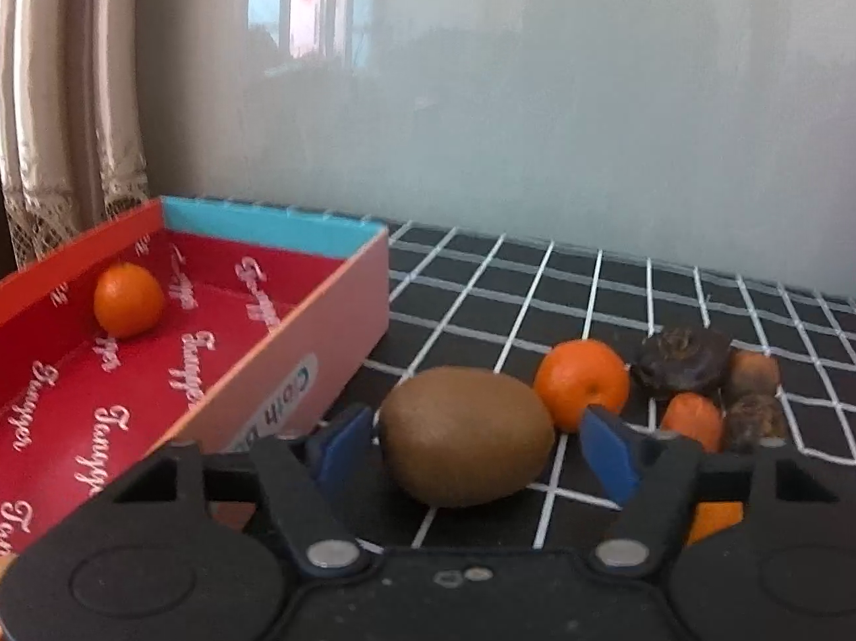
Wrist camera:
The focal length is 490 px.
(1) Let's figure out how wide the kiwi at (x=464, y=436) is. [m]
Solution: 0.057
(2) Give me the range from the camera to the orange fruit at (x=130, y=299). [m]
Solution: 0.209
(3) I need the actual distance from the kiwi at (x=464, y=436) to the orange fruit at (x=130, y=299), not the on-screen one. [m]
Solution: 0.192
